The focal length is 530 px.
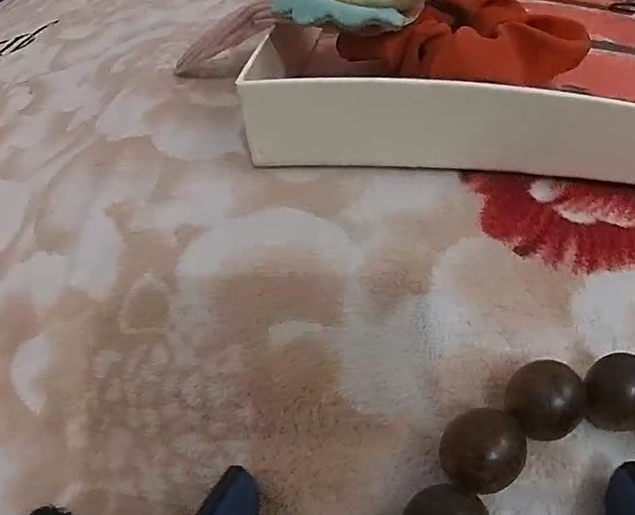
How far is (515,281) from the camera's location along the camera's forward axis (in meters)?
0.144

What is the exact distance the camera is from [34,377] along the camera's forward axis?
14.3 cm

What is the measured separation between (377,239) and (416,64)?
2.90 inches

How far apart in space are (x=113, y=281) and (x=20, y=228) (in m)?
0.069

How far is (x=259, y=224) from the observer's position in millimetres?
173

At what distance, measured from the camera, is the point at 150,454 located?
0.399 ft

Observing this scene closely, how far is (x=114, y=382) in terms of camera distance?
0.452 ft

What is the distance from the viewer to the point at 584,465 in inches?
4.05

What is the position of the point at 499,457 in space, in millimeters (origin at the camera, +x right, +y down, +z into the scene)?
(37, 41, 98)

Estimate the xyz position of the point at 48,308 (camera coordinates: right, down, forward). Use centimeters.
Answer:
(-9.2, 1.3, 16.1)

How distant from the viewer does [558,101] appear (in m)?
0.148

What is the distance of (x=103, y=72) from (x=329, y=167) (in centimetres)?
19.4

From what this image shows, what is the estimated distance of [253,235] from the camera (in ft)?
0.558

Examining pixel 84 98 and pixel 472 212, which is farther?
pixel 84 98

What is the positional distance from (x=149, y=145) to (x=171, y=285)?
0.084 m

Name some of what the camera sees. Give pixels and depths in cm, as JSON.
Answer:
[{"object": "white tray", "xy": [515, 134], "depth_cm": 16.1}]

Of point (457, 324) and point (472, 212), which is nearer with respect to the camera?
point (457, 324)

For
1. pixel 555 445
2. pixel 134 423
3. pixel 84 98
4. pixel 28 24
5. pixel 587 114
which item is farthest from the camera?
pixel 28 24
